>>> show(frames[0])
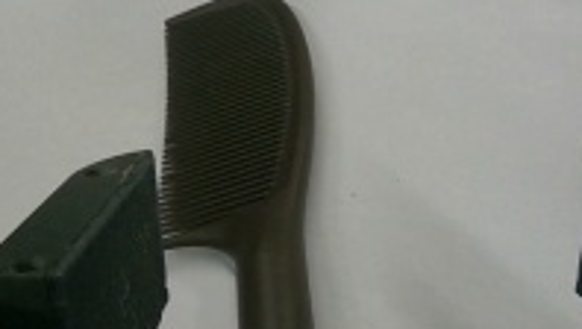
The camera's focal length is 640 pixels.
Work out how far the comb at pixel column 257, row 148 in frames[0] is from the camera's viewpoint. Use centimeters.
19.1 centimeters
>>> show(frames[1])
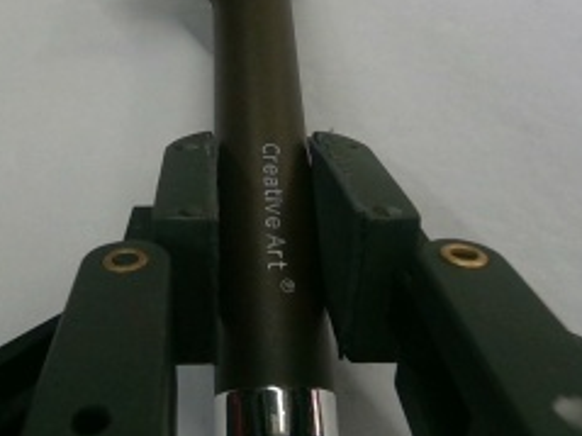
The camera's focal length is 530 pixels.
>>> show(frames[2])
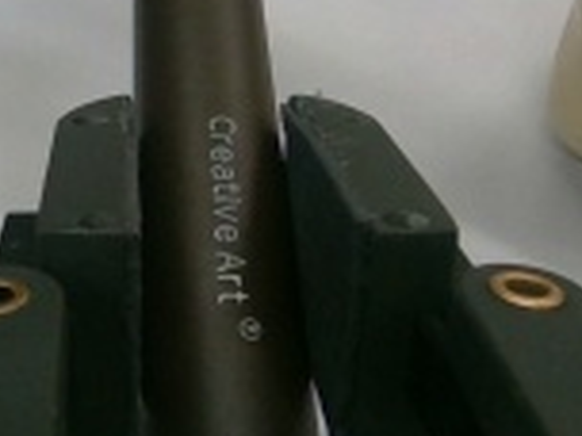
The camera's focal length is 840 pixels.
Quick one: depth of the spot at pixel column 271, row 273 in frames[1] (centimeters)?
8.4 centimeters
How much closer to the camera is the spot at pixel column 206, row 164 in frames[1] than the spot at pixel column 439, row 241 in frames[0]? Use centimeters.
8.0 centimeters
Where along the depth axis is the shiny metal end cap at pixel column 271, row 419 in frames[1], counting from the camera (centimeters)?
7.5 centimeters
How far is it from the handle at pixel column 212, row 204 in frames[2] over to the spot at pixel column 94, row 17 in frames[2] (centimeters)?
18.6 centimeters
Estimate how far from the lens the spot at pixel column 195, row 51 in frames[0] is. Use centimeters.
23.4 centimeters
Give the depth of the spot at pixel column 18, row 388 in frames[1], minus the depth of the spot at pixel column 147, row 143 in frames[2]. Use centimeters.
-3.0 centimeters
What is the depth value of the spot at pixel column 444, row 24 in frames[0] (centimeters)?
21.2 centimeters
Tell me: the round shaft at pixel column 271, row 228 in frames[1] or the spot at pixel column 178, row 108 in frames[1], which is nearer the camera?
The round shaft at pixel column 271, row 228 in frames[1]
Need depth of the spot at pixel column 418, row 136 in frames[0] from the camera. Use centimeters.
18.9 centimeters
